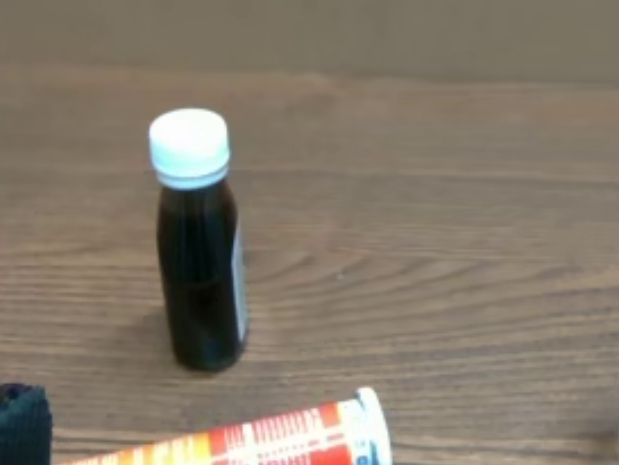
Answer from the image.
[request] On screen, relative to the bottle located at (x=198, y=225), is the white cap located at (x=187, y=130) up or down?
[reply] up
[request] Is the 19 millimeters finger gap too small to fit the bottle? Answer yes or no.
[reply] yes
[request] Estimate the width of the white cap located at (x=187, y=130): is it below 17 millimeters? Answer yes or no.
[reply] no
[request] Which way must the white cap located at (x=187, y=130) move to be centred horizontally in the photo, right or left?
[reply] right
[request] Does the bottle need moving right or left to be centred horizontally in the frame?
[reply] right
